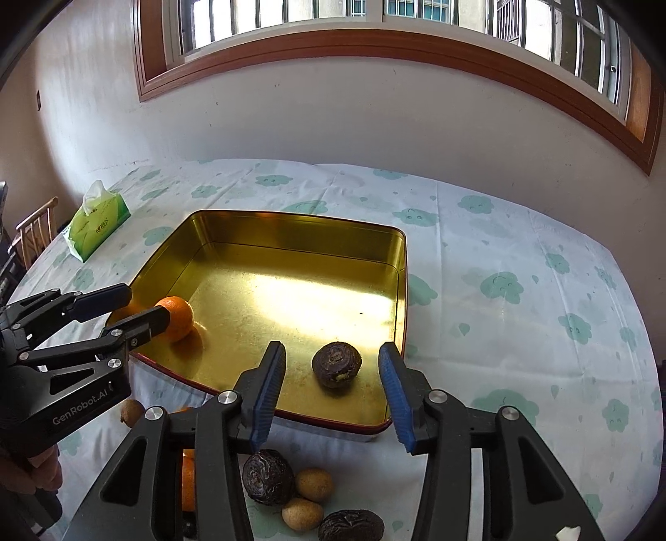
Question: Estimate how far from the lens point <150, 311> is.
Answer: It's about 134 millimeters away.

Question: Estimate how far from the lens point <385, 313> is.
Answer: It's about 227 millimeters away.

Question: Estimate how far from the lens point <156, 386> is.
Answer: It's about 173 millimeters away.

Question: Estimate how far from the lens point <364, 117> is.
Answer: It's about 469 millimeters away.

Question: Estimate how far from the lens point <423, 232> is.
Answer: It's about 309 millimeters away.

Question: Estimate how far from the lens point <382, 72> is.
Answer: It's about 383 millimeters away.

